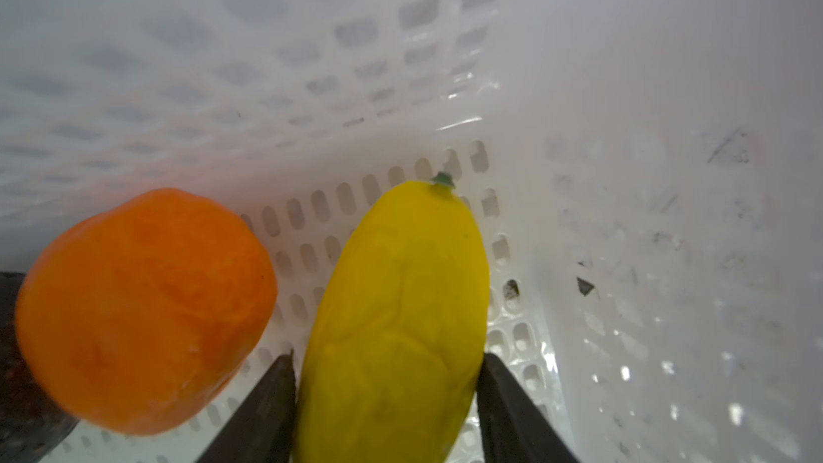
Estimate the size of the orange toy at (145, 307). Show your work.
Actual size ≈ 5.2 cm
Endpoints: (68, 230), (223, 385)
Apparent size = sqrt((223 - 68)^2 + (385 - 230)^2) = 219 px
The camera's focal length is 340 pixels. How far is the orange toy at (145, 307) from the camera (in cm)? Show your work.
Depth = focal length * actual size / apparent size = 340 * 5.2 / 219 = 8.1 cm
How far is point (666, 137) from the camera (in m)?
0.063
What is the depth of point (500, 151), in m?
0.111
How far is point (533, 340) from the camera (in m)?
0.122
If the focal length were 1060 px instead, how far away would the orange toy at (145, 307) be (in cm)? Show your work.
Depth = focal length * actual size / apparent size = 1060 * 5.2 / 219 = 25.2 cm
